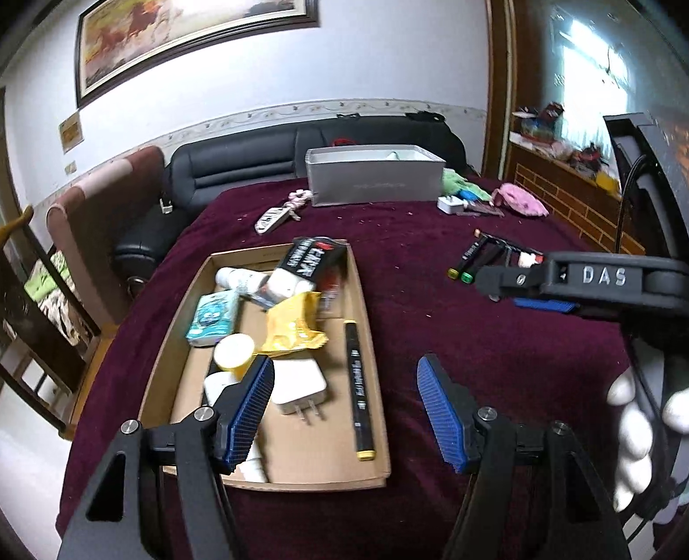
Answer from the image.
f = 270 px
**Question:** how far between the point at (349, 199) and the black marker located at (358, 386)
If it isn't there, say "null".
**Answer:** 418 mm.

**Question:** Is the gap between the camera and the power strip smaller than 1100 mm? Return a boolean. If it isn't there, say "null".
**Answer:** True

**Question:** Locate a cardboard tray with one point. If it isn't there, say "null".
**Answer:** (333, 419)

